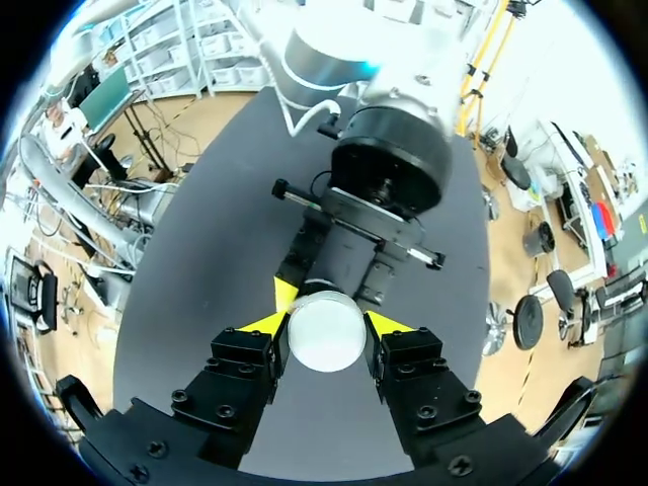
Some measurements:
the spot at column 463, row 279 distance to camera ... 34 centimeters
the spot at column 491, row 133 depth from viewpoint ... 168 centimeters
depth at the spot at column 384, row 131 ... 9 centimeters
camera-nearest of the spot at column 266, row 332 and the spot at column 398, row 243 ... the spot at column 266, row 332
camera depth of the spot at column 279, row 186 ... 16 centimeters
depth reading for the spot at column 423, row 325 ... 30 centimeters
